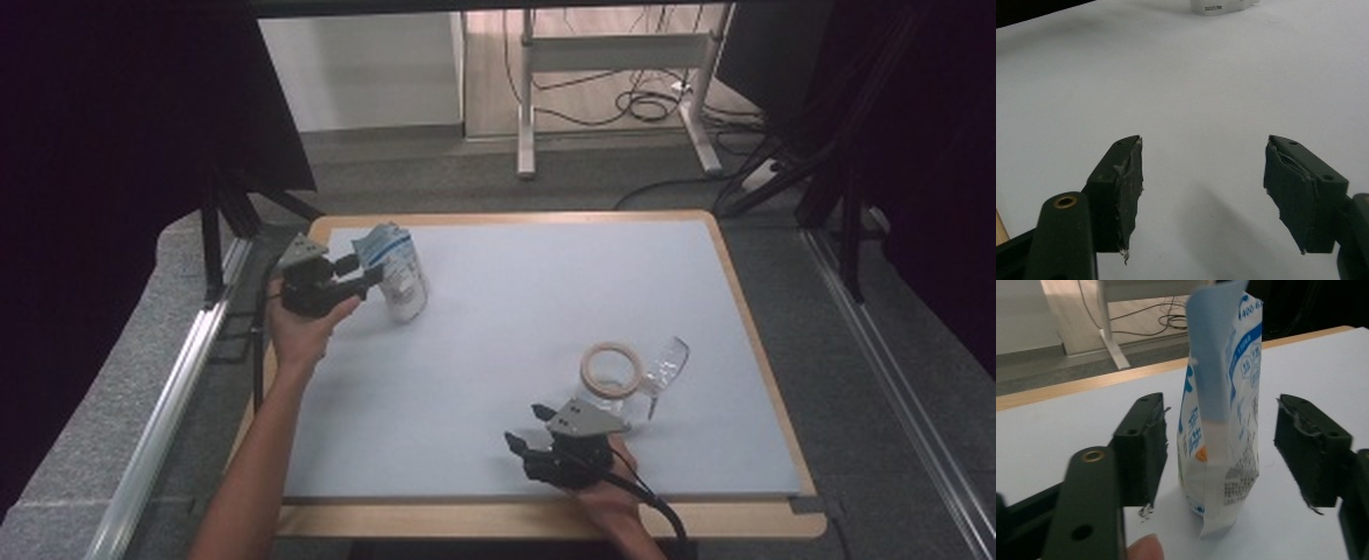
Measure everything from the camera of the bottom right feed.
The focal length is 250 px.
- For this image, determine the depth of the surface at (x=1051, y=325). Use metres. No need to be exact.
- About 1.42 m from the camera.
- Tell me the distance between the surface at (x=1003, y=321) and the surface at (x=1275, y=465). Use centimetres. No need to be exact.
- That's roughly 153 cm.
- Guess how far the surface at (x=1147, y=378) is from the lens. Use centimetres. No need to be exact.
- 35 cm.
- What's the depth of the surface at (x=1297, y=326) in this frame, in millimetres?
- Looks like 1447 mm.
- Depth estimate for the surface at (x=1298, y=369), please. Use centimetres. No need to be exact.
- It's roughly 39 cm from the lens.
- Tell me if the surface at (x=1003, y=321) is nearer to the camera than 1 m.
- no
